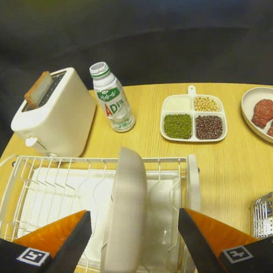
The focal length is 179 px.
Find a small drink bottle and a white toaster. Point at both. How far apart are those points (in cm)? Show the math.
Small drink bottle: at (112, 98), depth ≈ 34.5 cm
White toaster: at (56, 113), depth ≈ 31.7 cm
Gap across the image ≈ 11.4 cm
Depth gap = 34.5 - 31.7 = 2.8 cm
Total distance = sqrt(gap across the image^2 + depth gap^2) = sqrt(11.4^2 + 2.8^2) = 11.7 cm
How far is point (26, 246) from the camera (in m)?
0.072
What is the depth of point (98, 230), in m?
0.287
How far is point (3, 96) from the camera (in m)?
0.624
